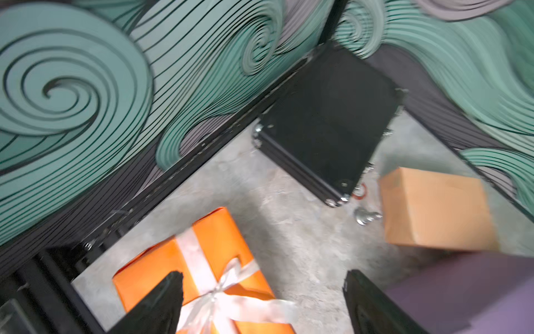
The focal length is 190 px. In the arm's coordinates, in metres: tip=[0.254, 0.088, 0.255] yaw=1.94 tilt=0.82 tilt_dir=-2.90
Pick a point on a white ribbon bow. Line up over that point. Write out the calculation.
White ribbon bow: pixel (215, 307)
Where the gripper would land: (247, 257)
Gap right in the picture ≈ -0.032 m
Gap up in the picture ≈ -0.048 m
Picture right, in the arm's axes = (cos(yaw), sin(yaw)) = (cos(1.94), sin(1.94)) = (-0.361, 0.933)
Picture up, in the arm's axes = (-sin(yaw), cos(yaw)) = (-0.933, -0.361)
Move = gap right × picture right + gap up × picture up = -0.032 × (-0.361, 0.933) + (-0.048) × (-0.933, -0.361) = (0.056, -0.013) m
Target = tip + move = (0.254, 0.088) + (0.056, -0.013) = (0.310, 0.075) m
Distance to move = √(0.056² + (-0.013)²) = 0.057 m
Lined up already (within 0.02 m)? 0.057 ≥ 0.02, so no
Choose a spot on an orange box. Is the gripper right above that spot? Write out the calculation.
Orange box: pixel (434, 205)
Where the gripper would land: (247, 257)
Gap right in the picture ≈ 0.331 m
Gap up in the picture ≈ 0.072 m
Picture right, in the arm's axes = (cos(yaw), sin(yaw)) = (cos(1.94), sin(1.94)) = (-0.361, 0.933)
Picture up, in the arm's axes = (-sin(yaw), cos(yaw)) = (-0.933, -0.361)
Move = gap right × picture right + gap up × picture up = 0.331 × (-0.361, 0.933) + 0.072 × (-0.933, -0.361) = (-0.187, 0.283) m
Target = tip + move = (0.254, 0.088) + (-0.187, 0.283) = (0.067, 0.371) m
Distance to move = √((-0.187)² + 0.283²) = 0.339 m
Lined up (within 0.02 m)? 0.339 ≥ 0.02, so no
